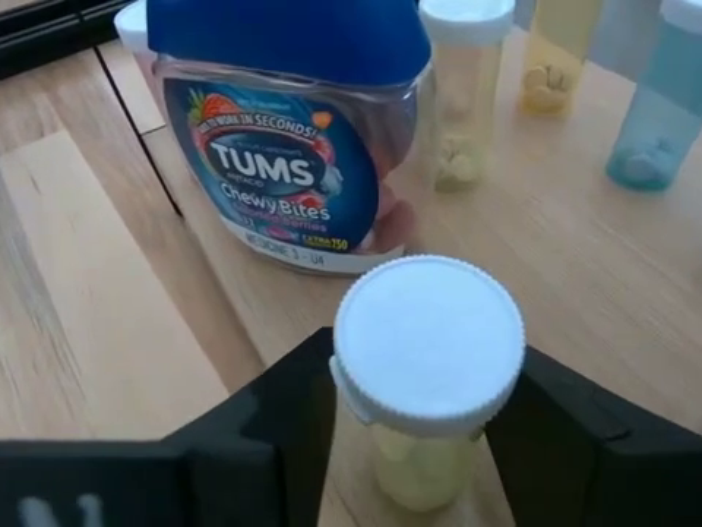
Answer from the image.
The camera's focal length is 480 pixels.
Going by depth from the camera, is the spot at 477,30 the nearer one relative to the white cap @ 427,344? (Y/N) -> N
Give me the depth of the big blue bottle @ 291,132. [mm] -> ~109 mm
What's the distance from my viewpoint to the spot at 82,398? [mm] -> ~185 mm
